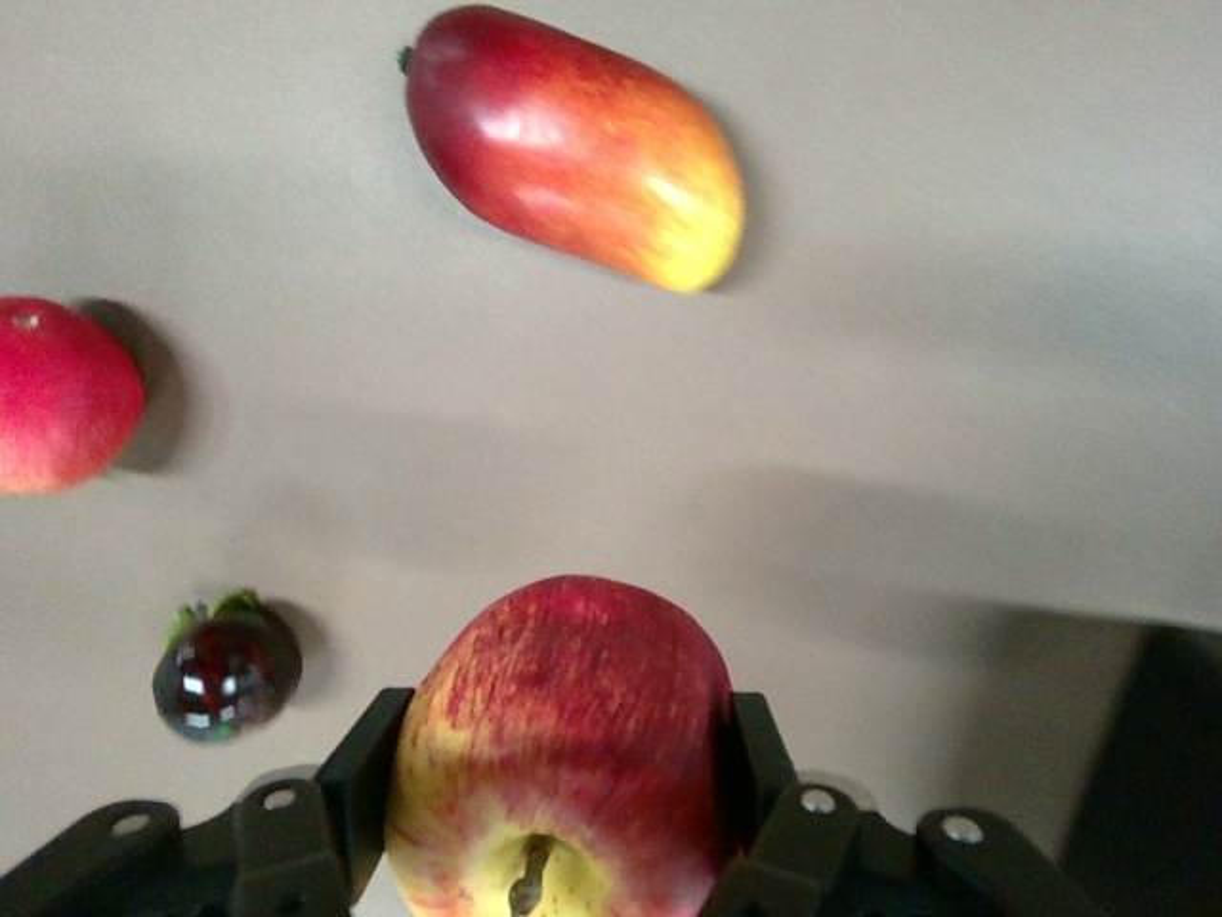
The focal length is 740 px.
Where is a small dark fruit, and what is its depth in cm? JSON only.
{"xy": [226, 675], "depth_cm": 32.0}
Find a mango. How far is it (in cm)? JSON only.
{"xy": [575, 144], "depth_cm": 22.3}
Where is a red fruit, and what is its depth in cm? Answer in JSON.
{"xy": [58, 392], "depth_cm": 28.3}
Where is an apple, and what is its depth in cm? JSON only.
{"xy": [564, 671], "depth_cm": 13.2}
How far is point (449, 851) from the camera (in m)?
0.126
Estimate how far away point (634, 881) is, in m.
0.123
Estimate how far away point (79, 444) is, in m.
0.295
